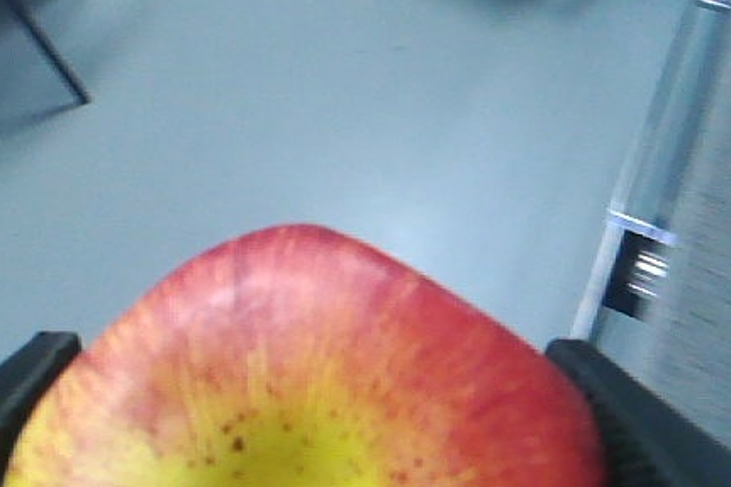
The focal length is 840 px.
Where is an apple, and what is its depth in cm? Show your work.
Location: (304, 435)
Edges: (27, 423), (592, 423)
Size in pixels = 592 - 27 = 565 px
Actual size: about 6.3 cm
Depth = focal length * actual size / size in pixels = 840 * 6.3 / 565 = 9.4 cm
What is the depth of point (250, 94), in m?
1.656
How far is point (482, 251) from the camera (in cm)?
141.0
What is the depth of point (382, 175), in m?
1.518
